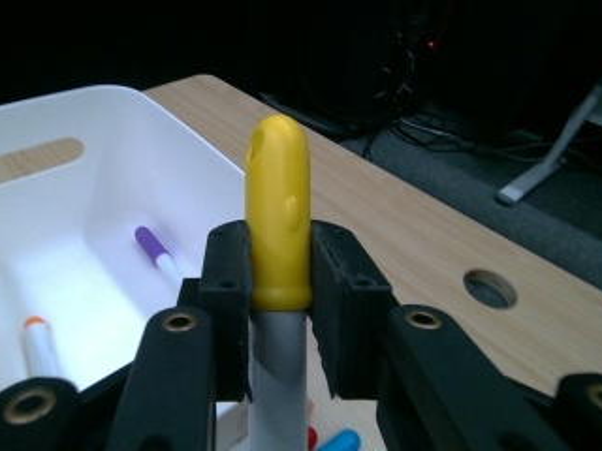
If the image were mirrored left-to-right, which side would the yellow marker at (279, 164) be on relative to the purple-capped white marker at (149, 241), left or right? left
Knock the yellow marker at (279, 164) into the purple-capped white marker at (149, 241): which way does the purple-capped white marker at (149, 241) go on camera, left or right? left
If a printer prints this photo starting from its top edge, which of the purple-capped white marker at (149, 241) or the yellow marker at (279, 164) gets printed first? the yellow marker
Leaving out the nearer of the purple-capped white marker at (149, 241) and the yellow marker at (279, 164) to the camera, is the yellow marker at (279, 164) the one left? no
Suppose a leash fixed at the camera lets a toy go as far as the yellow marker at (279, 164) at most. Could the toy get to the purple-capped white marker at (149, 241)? no
